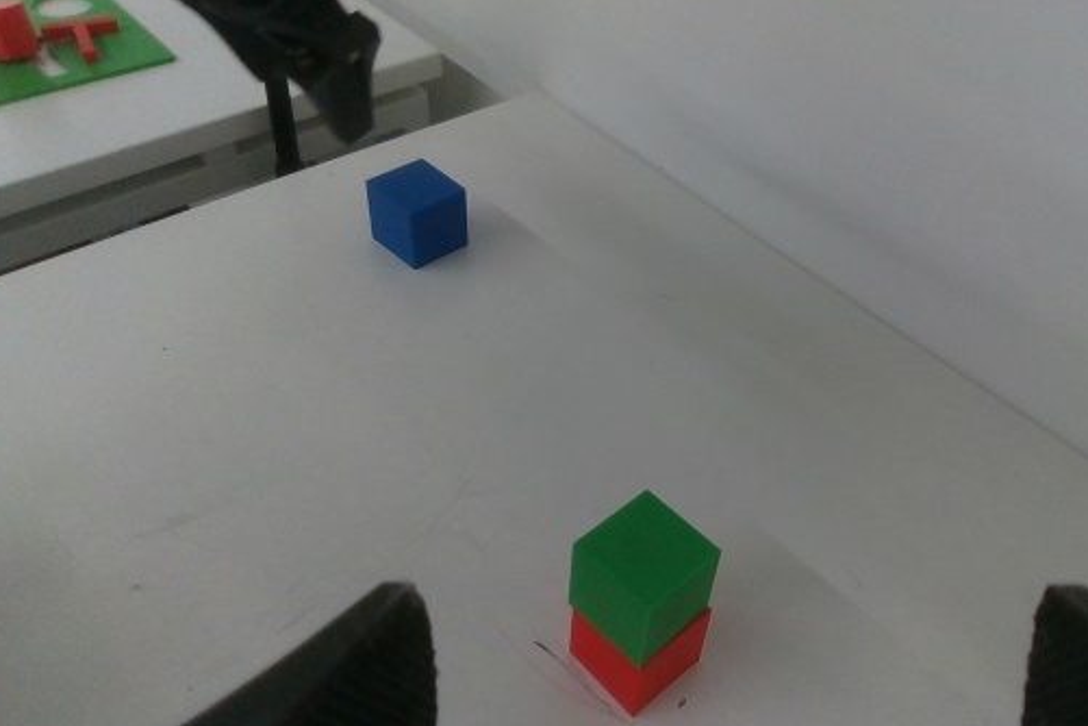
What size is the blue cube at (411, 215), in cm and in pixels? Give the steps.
Actual span ≈ 7.8 cm
Edges: (371, 232), (466, 194)
Span in pixels = √((466 − 371)² + (232 − 194)²) = 102 px
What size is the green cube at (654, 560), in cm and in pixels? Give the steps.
Actual span ≈ 6.7 cm
Edges: (592, 622), (689, 526)
Span in pixels = √((689 − 592)² + (622 − 526)²) = 136 px
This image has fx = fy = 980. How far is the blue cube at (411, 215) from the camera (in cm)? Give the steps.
Depth = focal length × actual span / span in pixels = 980 × 7.8 / 102 = 74.9 cm
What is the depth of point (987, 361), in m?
0.713
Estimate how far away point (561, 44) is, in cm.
88.3
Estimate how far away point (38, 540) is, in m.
0.534
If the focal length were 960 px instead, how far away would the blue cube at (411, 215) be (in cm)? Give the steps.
Depth = focal length × actual span / span in pixels = 960 × 7.8 / 102 = 73.4 cm
